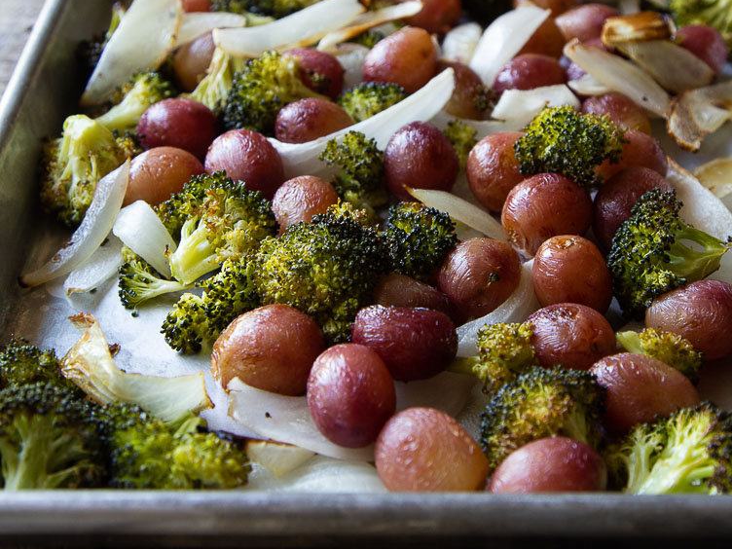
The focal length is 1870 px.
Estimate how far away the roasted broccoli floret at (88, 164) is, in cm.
48.2
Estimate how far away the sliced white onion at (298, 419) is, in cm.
41.3
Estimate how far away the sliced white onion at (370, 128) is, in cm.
48.8
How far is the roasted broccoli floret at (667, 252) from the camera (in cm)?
44.6
